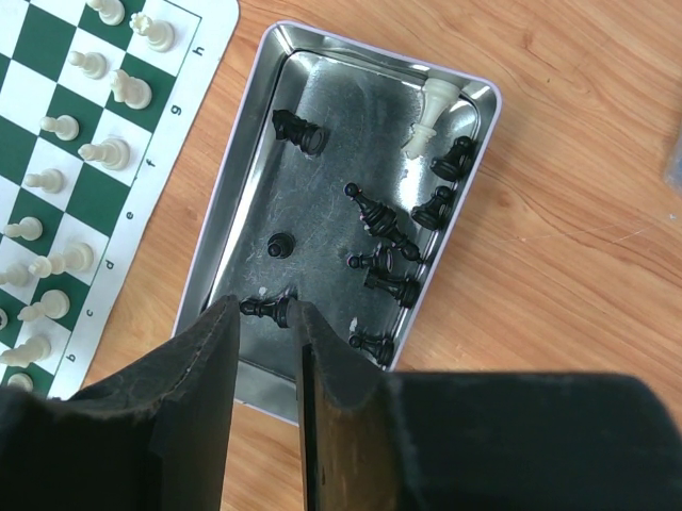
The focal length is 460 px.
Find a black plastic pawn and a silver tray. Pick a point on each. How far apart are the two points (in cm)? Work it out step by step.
Black plastic pawn: at (429, 213), depth ≈ 24.6 cm
Silver tray: at (345, 84), depth ≈ 25.5 cm
Offset across the image ≈ 8.5 cm
Depth offset = 25.5 - 24.6 = 0.9 cm
Straight-line distance = √(offset across the image² + depth offset²) = √(8.5² + 0.9²) = 8.5 cm
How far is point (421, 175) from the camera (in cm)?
25.6
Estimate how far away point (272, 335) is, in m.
0.285
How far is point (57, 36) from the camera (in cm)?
28.8
